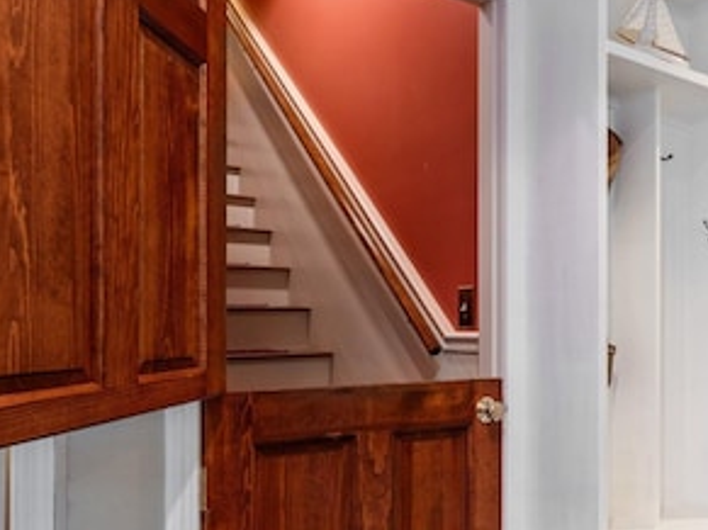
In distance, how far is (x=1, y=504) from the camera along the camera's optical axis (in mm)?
1786

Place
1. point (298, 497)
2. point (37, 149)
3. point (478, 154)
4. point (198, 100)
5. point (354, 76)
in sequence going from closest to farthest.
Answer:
1. point (37, 149)
2. point (198, 100)
3. point (298, 497)
4. point (478, 154)
5. point (354, 76)

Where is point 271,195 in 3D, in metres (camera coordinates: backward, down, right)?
(-3.73, -0.32, -0.35)

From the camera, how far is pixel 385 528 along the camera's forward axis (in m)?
1.92

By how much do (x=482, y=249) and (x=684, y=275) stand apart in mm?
829

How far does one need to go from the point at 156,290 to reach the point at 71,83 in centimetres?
35

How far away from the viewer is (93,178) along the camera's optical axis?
116 centimetres

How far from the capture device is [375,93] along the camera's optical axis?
3038mm

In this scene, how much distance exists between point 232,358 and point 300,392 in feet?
3.70

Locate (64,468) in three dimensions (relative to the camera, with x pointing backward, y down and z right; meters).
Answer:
(-1.60, 0.40, -0.54)

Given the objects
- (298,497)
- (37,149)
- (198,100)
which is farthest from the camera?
(298,497)

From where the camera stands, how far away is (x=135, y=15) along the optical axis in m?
1.26

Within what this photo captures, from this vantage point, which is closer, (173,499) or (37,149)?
(37,149)

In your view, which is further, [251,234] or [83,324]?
[251,234]

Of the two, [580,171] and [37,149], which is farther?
[580,171]

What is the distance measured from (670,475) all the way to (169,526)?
1.61 meters

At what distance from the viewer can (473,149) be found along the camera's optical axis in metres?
2.52

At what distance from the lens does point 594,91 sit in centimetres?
188

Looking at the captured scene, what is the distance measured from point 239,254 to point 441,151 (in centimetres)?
128

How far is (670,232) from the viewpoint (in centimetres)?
248

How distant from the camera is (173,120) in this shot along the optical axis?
1.38m

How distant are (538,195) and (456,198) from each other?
0.54 meters

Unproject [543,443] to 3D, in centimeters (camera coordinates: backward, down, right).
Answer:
(-200, 49, 52)
